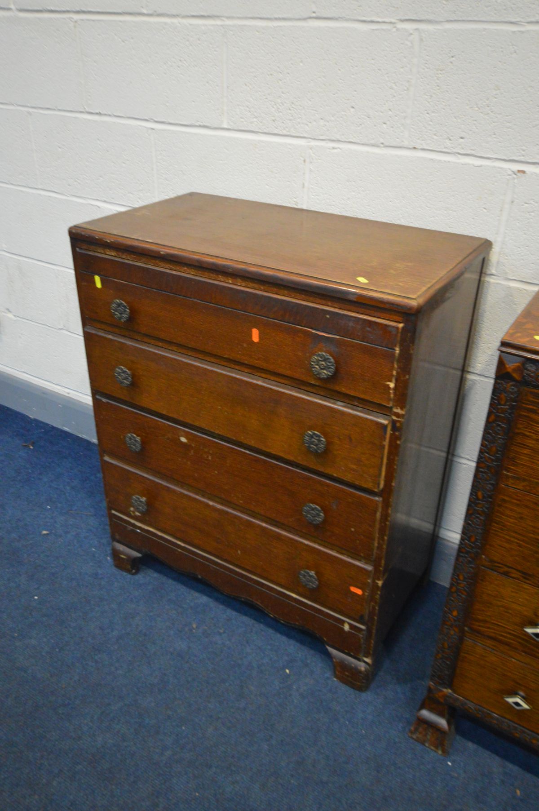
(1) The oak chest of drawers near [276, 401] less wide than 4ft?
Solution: yes
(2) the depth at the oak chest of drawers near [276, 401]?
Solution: 5.2ft
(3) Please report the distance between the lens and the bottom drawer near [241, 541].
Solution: 5.9ft
